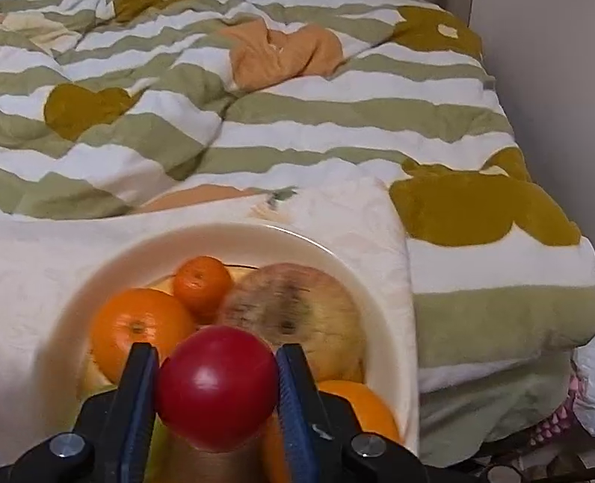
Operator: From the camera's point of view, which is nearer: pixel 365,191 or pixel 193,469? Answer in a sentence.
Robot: When pixel 365,191 and pixel 193,469 are compared by distance to the camera, the closer is pixel 193,469.
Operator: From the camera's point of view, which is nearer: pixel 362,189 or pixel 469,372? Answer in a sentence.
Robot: When pixel 362,189 and pixel 469,372 are compared by distance to the camera, the closer is pixel 362,189.
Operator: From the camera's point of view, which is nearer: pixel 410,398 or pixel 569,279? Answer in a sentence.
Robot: When pixel 410,398 and pixel 569,279 are compared by distance to the camera, the closer is pixel 410,398.
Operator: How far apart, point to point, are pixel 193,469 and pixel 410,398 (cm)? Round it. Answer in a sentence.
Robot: In the real scene, pixel 193,469 and pixel 410,398 are separated by 11 cm, point to point.
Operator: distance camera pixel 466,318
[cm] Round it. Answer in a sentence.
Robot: In this image, the depth of pixel 466,318 is roughly 43 cm.
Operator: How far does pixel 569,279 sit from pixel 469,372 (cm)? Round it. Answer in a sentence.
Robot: distance from pixel 469,372 to pixel 569,279 is roughly 14 cm
